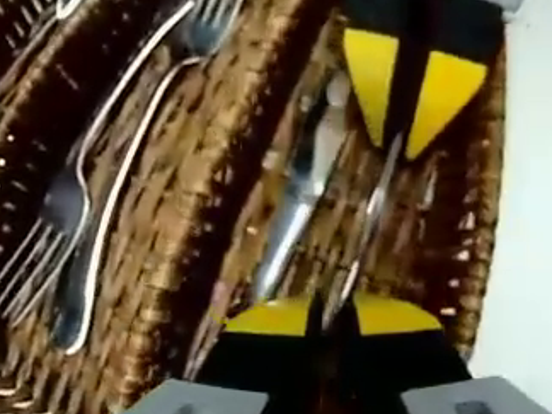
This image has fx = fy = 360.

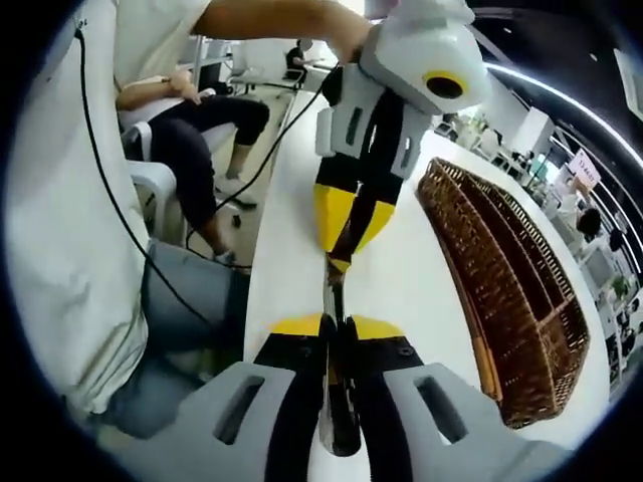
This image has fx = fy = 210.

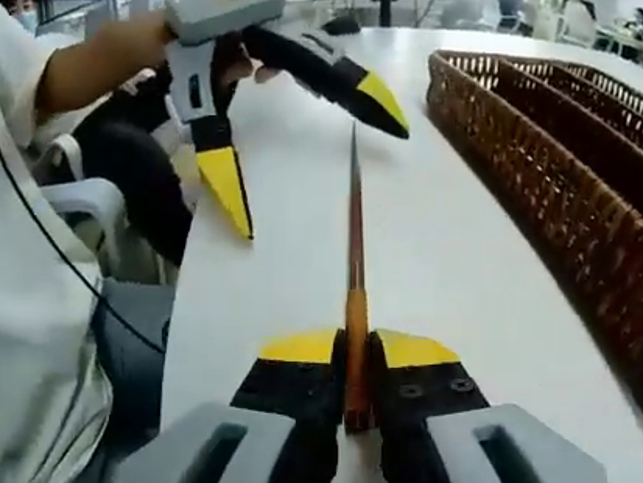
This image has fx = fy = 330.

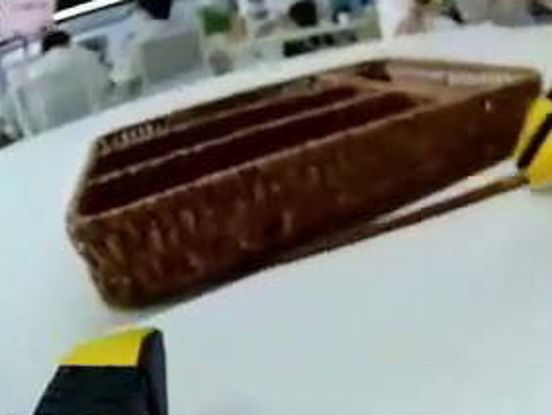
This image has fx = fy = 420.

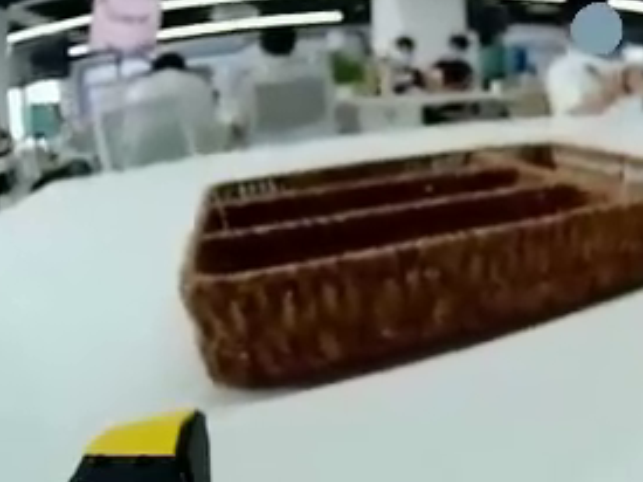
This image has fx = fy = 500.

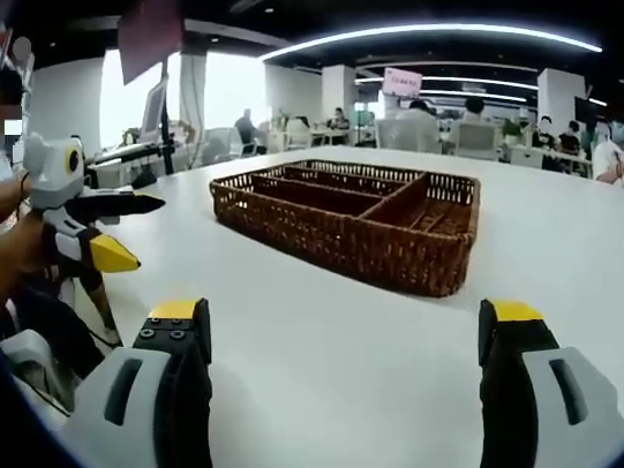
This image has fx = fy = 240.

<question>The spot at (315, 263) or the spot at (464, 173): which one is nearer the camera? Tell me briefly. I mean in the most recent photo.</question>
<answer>Should be the spot at (315, 263).</answer>
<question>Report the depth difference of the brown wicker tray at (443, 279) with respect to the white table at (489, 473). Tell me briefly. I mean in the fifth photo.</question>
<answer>It's 7.6 centimetres deeper.</answer>
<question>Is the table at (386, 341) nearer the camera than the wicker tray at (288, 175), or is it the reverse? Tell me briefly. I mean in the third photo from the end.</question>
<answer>The closer one is the table.</answer>
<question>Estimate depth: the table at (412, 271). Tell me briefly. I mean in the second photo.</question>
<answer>Roughly 17.2 centimetres from the viewpoint.</answer>
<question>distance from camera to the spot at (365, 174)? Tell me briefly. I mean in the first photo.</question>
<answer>The spot at (365, 174) sits about 14.5 centimetres away.</answer>
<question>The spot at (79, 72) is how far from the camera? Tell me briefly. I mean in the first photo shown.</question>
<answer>13.0 centimetres from the camera.</answer>
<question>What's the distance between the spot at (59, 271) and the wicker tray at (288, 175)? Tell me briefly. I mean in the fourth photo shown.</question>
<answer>It comes to 18.2 centimetres.</answer>
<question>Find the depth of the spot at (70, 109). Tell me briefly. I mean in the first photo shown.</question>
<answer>13.4 centimetres or so.</answer>
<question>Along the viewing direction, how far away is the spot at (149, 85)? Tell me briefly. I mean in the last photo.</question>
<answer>It's 267.6 centimetres away.</answer>
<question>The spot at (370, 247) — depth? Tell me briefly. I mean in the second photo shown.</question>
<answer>Around 17.8 centimetres.</answer>
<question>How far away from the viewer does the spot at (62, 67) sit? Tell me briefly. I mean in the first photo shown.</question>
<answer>Estimated at 11.9 centimetres.</answer>
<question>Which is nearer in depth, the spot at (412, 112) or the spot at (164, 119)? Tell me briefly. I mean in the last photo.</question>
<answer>The closer one is the spot at (164, 119).</answer>
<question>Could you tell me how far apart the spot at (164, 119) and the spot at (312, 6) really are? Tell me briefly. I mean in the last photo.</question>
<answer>Around 340.5 centimetres.</answer>
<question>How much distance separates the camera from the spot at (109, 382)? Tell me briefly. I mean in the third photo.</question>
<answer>That's 30.1 centimetres.</answer>
